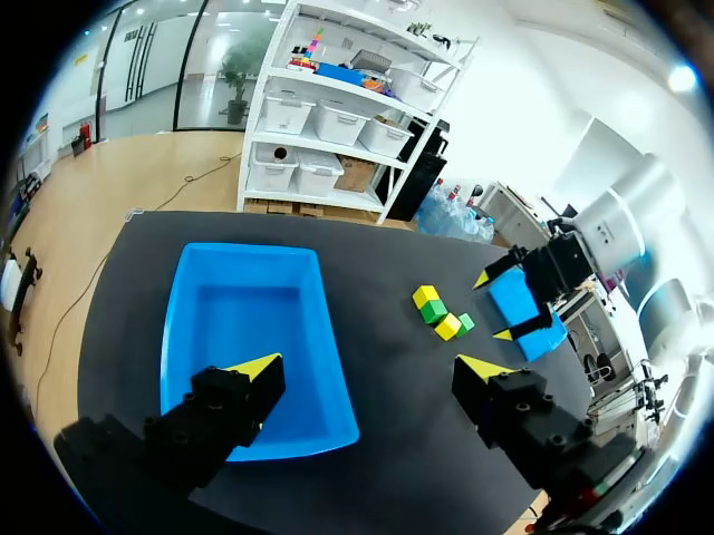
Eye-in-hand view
Query: I'd like the distance from the camera to point <392, 346>.
[A] 333 millimeters
[B] 658 millimeters
Result: A
Query: More than 900 millimeters between the camera and point <232, 208>?
[A] Yes
[B] No
Result: A
Query: Please tell me the depth of point <551, 166> as seen from the camera.
[A] 3634 millimeters
[B] 1516 millimeters
[C] 2347 millimeters
[D] 5626 millimeters
Result: C
Query: I need the depth offset of point <405, 317> relative to point <214, 291>, please.
[A] 218 millimeters
[B] 112 millimeters
Result: B
